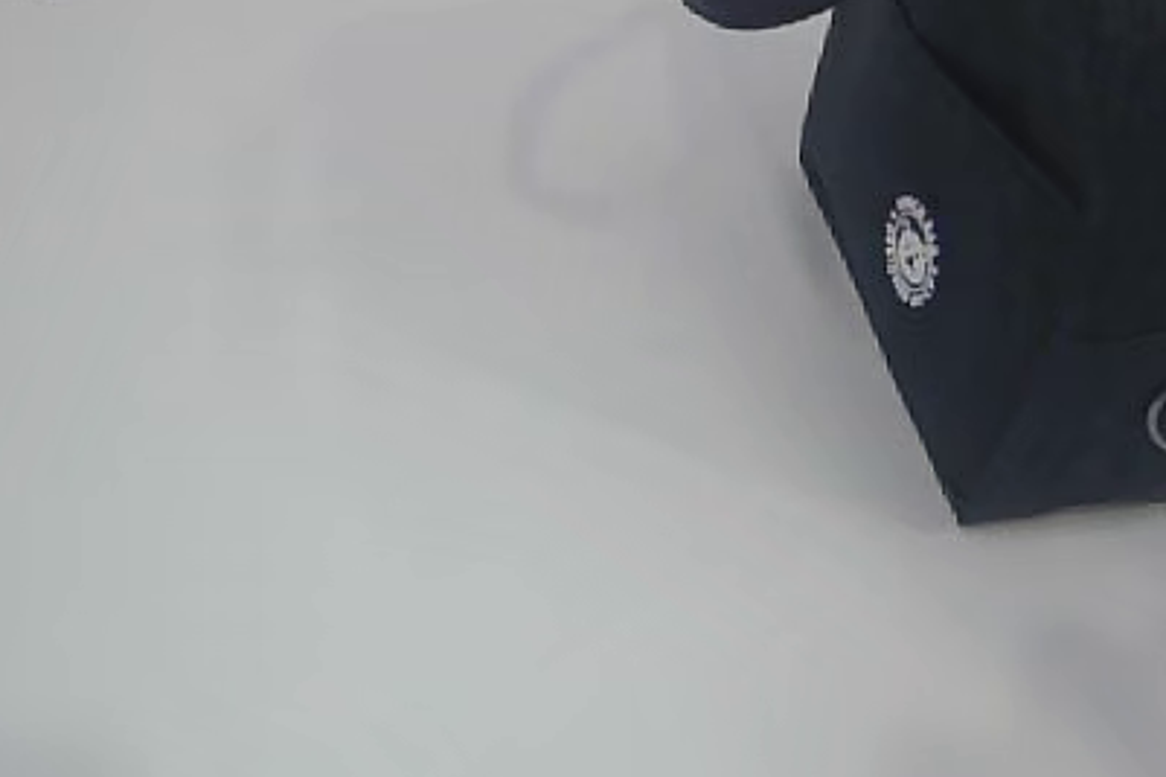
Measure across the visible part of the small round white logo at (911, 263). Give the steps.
Real size ≈ 3.1 cm
Edge pixels: (911, 196), (911, 307)
Size in the image = 307 − 196 = 111 px
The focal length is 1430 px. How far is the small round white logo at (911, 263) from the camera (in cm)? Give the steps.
Depth = focal length × real size / size in the image = 1430 × 3.1 / 111 = 39.9 cm
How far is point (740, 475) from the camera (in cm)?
43.1
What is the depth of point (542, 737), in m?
0.376
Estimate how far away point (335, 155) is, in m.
0.514
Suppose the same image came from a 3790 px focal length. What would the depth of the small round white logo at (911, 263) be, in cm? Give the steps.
Depth = focal length × real size / size in the image = 3790 × 3.1 / 111 = 105.8 cm
